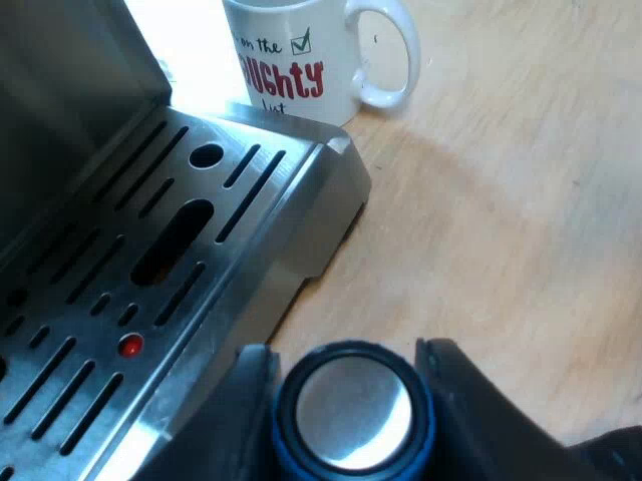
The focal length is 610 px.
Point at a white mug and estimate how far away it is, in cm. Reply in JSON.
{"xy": [301, 60], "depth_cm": 36.7}
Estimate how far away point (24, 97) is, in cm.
28.9
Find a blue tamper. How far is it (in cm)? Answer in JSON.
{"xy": [353, 411], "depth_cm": 9.7}
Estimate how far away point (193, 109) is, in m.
0.357
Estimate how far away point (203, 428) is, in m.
0.086
